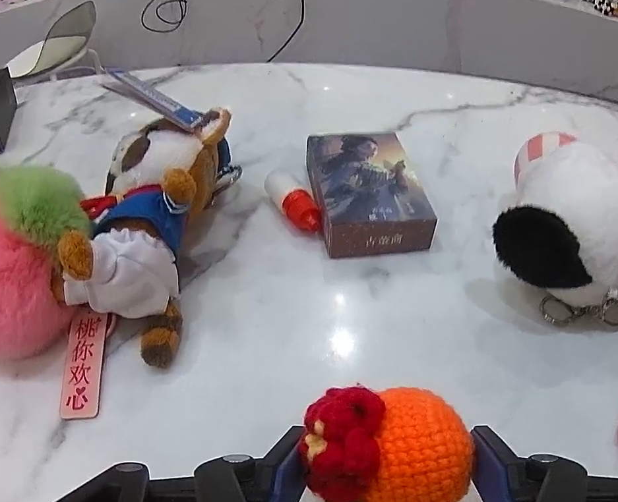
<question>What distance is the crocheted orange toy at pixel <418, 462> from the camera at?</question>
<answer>Around 11.3 cm.</answer>
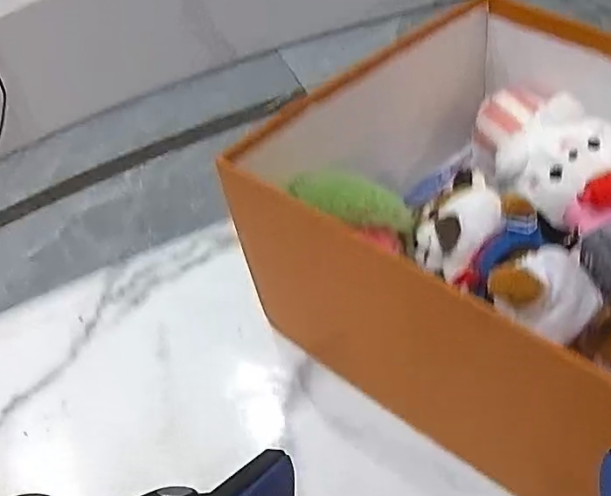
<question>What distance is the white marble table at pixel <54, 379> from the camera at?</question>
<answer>Around 36.6 cm.</answer>
